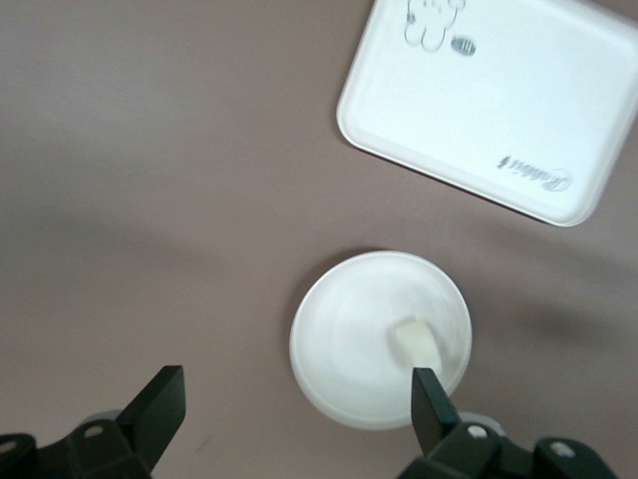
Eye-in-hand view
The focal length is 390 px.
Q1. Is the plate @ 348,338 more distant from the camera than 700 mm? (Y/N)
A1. N

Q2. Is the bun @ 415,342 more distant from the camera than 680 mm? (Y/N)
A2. N

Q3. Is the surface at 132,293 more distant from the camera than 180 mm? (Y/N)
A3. Y

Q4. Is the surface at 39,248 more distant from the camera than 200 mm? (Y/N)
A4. Y

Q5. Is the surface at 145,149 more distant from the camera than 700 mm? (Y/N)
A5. N

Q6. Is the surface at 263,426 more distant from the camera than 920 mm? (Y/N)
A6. N

